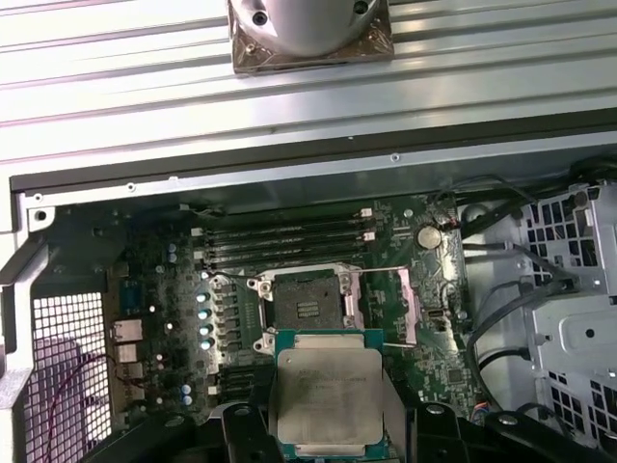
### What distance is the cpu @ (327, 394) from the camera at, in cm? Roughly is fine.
Somewhere near 15 centimeters.

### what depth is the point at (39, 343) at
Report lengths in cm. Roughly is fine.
The point at (39, 343) sits about 23 centimeters away.

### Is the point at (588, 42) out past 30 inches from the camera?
Nope.

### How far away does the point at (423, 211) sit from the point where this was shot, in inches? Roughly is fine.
That's 13 inches.

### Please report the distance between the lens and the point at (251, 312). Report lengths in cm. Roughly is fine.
About 34 centimeters from the camera.

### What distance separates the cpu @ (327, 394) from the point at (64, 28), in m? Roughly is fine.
Roughly 0.44 meters in a straight line.

